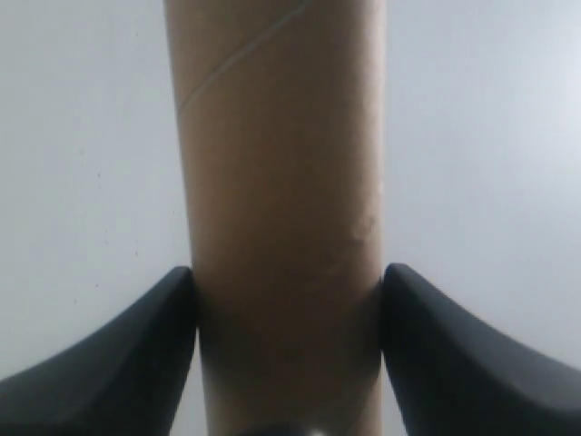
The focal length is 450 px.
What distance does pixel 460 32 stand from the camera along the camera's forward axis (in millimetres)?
599

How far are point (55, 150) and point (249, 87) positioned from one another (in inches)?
14.24

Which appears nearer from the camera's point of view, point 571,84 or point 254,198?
point 254,198

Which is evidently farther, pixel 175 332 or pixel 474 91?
pixel 474 91

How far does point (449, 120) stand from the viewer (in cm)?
59.0

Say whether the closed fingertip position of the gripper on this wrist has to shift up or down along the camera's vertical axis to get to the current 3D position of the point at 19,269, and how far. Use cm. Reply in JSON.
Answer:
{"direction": "down", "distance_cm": 2.8}

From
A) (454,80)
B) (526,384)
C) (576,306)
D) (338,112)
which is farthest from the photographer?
(576,306)

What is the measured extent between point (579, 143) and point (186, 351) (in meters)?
0.747

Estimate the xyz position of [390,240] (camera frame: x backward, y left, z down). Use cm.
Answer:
(-54.6, -12.4, 5.2)

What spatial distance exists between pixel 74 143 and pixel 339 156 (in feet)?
1.207

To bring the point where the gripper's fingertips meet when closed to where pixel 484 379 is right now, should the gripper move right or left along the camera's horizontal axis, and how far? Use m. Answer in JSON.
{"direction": "right", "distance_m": 0.030}

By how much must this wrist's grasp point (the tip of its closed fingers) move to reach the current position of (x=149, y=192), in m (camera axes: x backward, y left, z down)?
(-0.308, 0.135, -0.037)

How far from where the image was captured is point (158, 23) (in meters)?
0.437

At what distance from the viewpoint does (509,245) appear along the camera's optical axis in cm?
62.6

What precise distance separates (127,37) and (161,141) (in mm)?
100

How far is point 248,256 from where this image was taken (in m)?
0.099

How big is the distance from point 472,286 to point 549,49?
37.0 cm

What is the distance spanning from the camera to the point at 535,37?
2.144 ft

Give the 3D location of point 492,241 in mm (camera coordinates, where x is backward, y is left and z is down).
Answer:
(-614, -278, 59)

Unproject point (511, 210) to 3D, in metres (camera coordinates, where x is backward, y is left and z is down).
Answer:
(-0.628, -0.311, 0.017)

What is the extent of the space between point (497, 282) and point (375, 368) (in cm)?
61.8

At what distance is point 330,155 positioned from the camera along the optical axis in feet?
0.310

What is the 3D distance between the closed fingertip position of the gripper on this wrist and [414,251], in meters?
0.467

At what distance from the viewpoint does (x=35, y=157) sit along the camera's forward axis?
0.386 meters

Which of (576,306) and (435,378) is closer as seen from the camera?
(435,378)

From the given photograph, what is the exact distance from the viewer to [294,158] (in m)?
0.093

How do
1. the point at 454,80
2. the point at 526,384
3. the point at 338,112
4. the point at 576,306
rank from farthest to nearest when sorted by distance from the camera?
1. the point at 576,306
2. the point at 454,80
3. the point at 338,112
4. the point at 526,384
